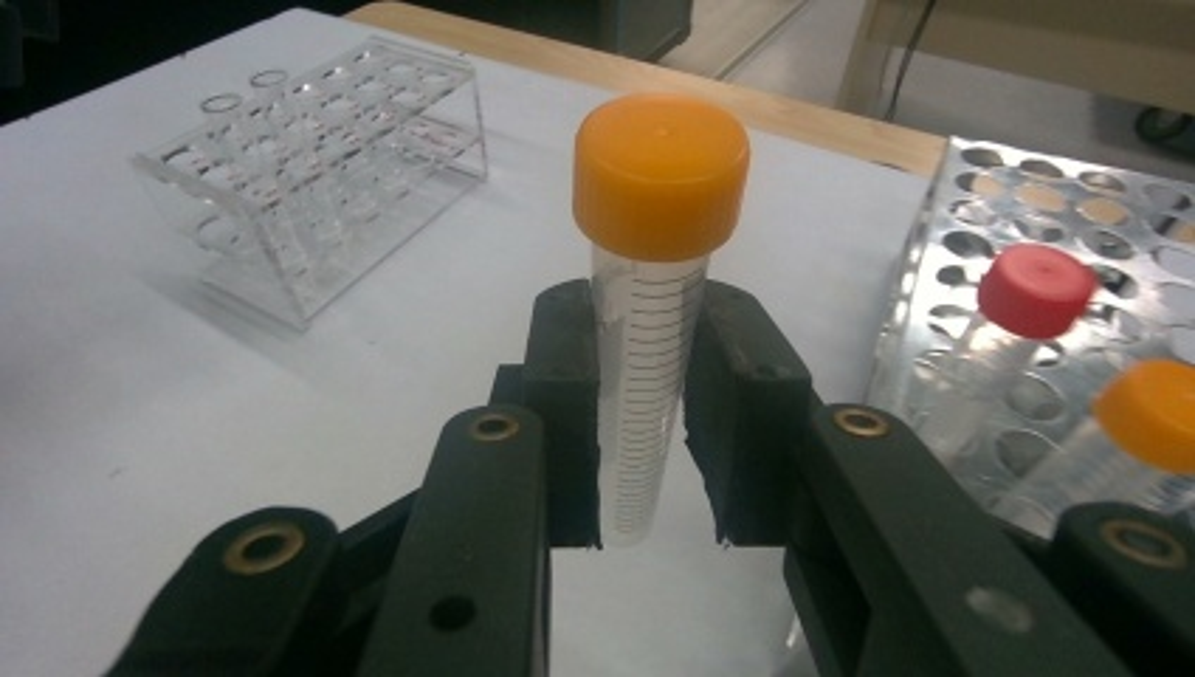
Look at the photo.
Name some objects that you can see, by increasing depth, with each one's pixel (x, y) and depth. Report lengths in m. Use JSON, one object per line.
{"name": "glass test tube", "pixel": [660, 179], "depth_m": 0.067}
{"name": "glass test tube", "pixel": [1137, 444], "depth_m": 0.119}
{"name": "glass test tube", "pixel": [1030, 297], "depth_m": 0.128}
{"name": "clear acrylic tube rack", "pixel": [291, 190], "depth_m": 0.267}
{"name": "glass test tube", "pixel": [224, 136], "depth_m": 0.293}
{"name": "glass test tube", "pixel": [271, 119], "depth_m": 0.305}

